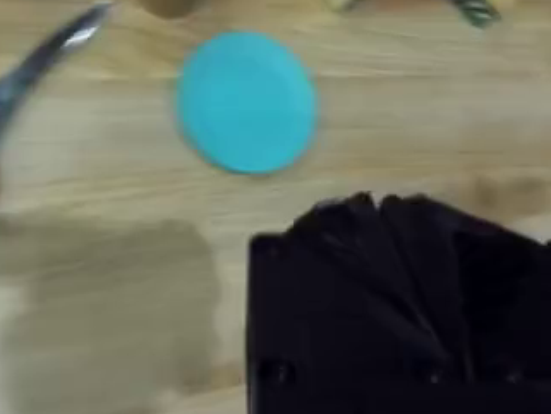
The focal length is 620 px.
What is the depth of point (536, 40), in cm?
61.9
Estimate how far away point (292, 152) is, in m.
0.49
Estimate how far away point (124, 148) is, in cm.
45.6
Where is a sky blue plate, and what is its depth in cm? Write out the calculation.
Location: (248, 102)
Edge pixels: (177, 103), (316, 103)
Size in pixels = 316 - 177 = 139 px
Physical size ~ 11.5 cm
Distance from the camera = focal length * physical size / size in pixels = 620 * 11.5 / 139 = 51.3 cm
